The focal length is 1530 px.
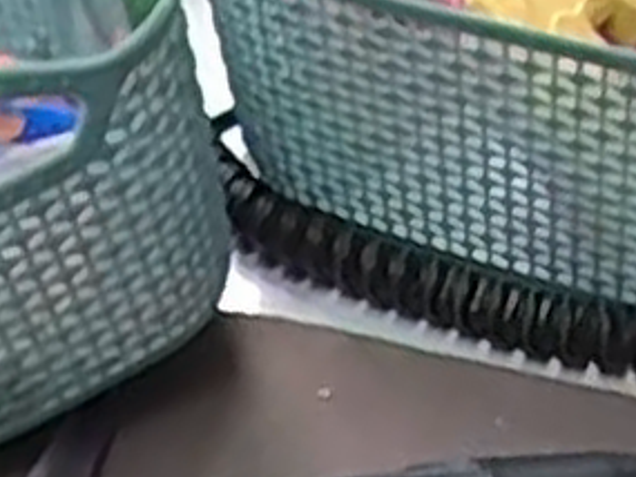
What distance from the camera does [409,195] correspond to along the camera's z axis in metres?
0.373

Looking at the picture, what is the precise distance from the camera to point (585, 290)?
36.4 cm

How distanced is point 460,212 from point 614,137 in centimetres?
5.2

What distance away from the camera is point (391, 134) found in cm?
36.2

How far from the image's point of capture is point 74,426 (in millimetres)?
340

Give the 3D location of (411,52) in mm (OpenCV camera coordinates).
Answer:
(21, -41, 341)

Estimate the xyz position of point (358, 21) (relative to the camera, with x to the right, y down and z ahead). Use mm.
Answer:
(9, -49, 344)

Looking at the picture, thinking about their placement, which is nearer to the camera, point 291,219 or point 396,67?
point 396,67

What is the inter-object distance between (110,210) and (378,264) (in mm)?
86

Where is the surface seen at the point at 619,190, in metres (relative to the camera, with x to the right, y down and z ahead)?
(0.067, -0.011, 0.338)

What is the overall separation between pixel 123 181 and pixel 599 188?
0.106m

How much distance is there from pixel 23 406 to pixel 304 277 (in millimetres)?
86

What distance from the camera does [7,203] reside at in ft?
0.972

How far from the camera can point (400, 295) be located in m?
0.372

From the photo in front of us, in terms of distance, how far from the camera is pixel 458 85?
0.341 meters

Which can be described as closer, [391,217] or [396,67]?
[396,67]

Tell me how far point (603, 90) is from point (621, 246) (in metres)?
0.045

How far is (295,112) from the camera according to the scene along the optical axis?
1.235ft

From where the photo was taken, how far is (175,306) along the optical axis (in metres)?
0.336
